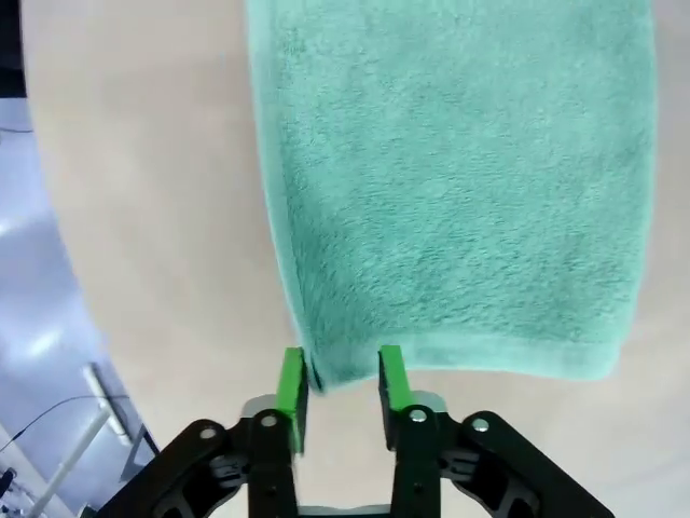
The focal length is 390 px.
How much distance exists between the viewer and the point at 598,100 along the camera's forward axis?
5.19 inches

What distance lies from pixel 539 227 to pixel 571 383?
10.1cm

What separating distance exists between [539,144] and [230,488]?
16.6cm

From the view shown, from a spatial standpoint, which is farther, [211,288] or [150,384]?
[150,384]

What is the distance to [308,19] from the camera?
0.132 metres

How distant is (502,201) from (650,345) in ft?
0.448

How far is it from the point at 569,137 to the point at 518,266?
0.197ft

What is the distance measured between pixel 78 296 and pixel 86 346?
26.4cm

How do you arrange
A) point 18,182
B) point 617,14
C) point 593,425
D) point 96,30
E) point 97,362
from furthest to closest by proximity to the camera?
point 97,362, point 18,182, point 593,425, point 96,30, point 617,14

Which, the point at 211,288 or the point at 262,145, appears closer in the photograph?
the point at 262,145

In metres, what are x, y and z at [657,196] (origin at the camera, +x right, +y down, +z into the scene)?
(0.151, -0.033, 0.144)

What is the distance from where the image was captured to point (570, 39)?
12.3 centimetres

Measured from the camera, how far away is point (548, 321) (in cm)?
16.8

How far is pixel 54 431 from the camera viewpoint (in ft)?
5.890

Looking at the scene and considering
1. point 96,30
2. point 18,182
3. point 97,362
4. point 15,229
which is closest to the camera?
point 96,30

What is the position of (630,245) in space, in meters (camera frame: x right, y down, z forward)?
(0.136, -0.010, 0.152)

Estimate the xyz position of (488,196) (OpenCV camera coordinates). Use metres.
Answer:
(0.059, -0.028, 0.151)

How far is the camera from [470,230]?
156 mm

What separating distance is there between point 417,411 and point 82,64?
0.695 feet

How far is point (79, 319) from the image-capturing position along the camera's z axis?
4.488 feet

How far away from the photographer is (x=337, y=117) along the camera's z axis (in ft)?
0.475

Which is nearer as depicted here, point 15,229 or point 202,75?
point 202,75

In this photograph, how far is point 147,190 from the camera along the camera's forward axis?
17.0 cm
